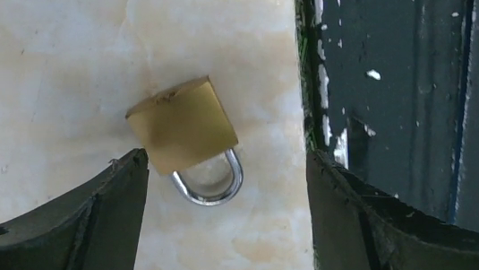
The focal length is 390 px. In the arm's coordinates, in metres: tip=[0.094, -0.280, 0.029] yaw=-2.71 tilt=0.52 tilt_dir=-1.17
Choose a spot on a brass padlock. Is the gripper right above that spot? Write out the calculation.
Brass padlock: at (179, 123)
Where the gripper would land: (226, 150)
Error right in the image ≈ -0.019 m
Error up in the image ≈ 0.012 m
Image right, in the arm's axes = (cos(yaw), sin(yaw)) = (cos(-2.71), sin(-2.71)) = (-0.908, -0.418)
Image up, in the arm's axes = (-sin(yaw), cos(yaw)) = (0.418, -0.908)
Move = error right * image right + error up * image up = -0.019 * (-0.908, -0.418) + 0.012 * (0.418, -0.908) = (0.022, -0.003) m
Goal = tip + move = (0.094, -0.280) + (0.022, -0.003) = (0.116, -0.283) m
Distance to move = sqrt(0.022^2 + (-0.003)^2) = 0.022 m
Lined up (within 0.02 m)? 0.022 >= 0.02, so no
